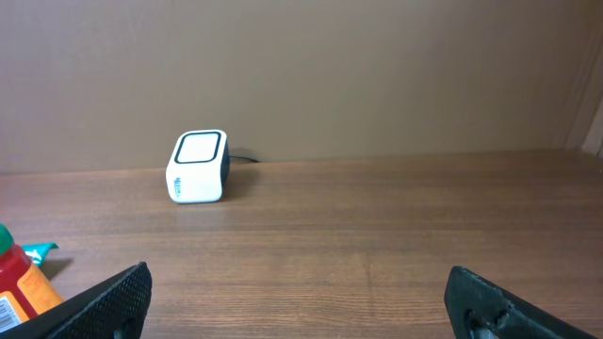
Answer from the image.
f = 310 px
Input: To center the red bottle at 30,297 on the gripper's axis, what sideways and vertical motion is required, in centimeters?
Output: Left: 17.5 cm, then down: 8.8 cm.
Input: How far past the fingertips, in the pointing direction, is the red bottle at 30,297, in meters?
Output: Around 0.072 m.
